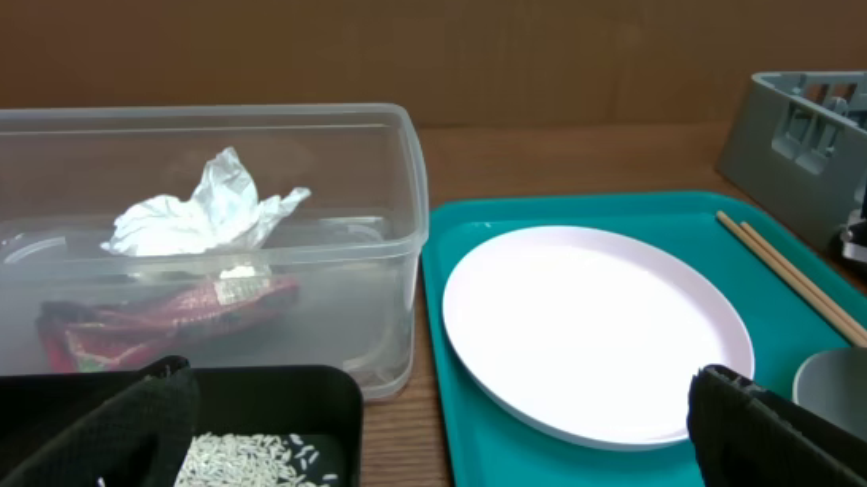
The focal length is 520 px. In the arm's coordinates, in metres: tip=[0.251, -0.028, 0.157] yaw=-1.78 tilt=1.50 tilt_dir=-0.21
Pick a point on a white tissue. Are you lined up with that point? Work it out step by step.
White tissue: at (167, 226)
Going straight down, the gripper lands: below the image
Offset right in the image ≈ -0.179 m
Offset up in the image ≈ 0.220 m
Image right, in the arm's axes = (cos(yaw), sin(yaw)) = (cos(-1.78), sin(-1.78)) = (-0.208, -0.978)
Image up, in the arm's axes = (-sin(yaw), cos(yaw)) = (0.978, -0.208)
Move = offset right × image right + offset up × image up = -0.179 × (-0.208, -0.978) + 0.220 × (0.978, -0.208) = (0.252, 0.129) m
Goal = tip + move = (0.251, -0.028) + (0.252, 0.129) = (0.503, 0.101) m
Distance to move = √(0.252² + 0.129²) = 0.283 m
Lined up (within 0.02 m)? 0.283 ≥ 0.02, so no
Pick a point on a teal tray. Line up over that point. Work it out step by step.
Teal tray: at (505, 456)
Going straight down, the gripper lands: below the image
Offset right in the image ≈ 0.040 m
Offset up in the image ≈ 0.096 m
Image right, in the arm's axes = (cos(yaw), sin(yaw)) = (cos(-1.78), sin(-1.78)) = (-0.208, -0.978)
Image up, in the arm's axes = (-sin(yaw), cos(yaw)) = (0.978, -0.208)
Move = offset right × image right + offset up × image up = 0.040 × (-0.208, -0.978) + 0.096 × (0.978, -0.208) = (0.086, -0.059) m
Goal = tip + move = (0.251, -0.028) + (0.086, -0.059) = (0.337, -0.087) m
Distance to move = √(0.086² + (-0.059)²) = 0.104 m
Lined up already (within 0.02 m)? 0.104 ≥ 0.02, so no
